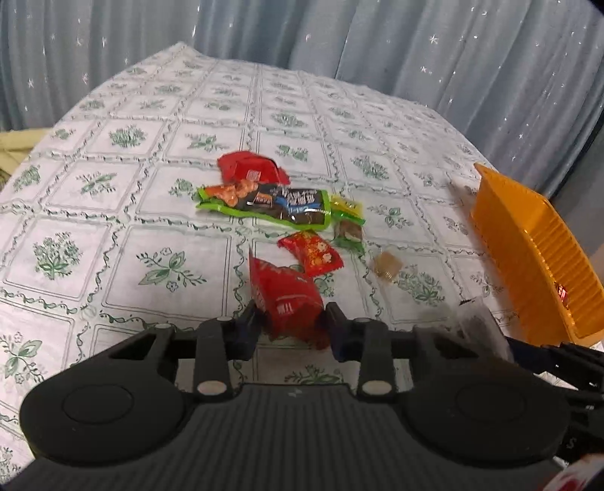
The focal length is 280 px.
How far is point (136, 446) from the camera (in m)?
0.037
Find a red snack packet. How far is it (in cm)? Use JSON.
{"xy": [287, 297], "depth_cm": 12.9}
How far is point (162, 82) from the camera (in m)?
0.397
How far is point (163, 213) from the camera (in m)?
0.213
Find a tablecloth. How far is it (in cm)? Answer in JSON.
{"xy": [113, 227], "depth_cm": 19.1}
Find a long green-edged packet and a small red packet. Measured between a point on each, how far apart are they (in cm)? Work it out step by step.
Long green-edged packet: at (264, 204), depth: about 22.6 cm
Small red packet: at (312, 251), depth: about 20.4 cm
Gap across the image: about 5.2 cm
Depth gap = 22.6 - 20.4 = 2.2 cm
Distance = sqrt(gap across the image^2 + depth gap^2) = sqrt(5.2^2 + 2.2^2) = 5.6 cm
